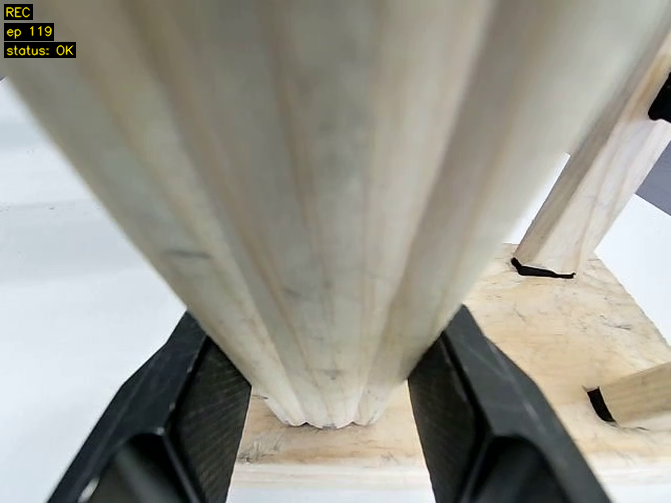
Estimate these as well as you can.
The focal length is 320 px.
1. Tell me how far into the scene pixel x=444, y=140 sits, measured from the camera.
3.6 cm.
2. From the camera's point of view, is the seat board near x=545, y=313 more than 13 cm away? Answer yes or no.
Yes.
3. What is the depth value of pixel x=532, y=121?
3.6 cm.
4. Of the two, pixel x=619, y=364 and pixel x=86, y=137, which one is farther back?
Pixel x=619, y=364.
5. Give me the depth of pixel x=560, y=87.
3.3 cm.
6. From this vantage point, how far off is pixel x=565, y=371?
14.6 cm.
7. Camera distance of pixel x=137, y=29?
2.9 cm.
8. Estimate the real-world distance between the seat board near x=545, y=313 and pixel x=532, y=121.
17.5 cm.
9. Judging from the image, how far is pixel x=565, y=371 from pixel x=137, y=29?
18.4 cm.
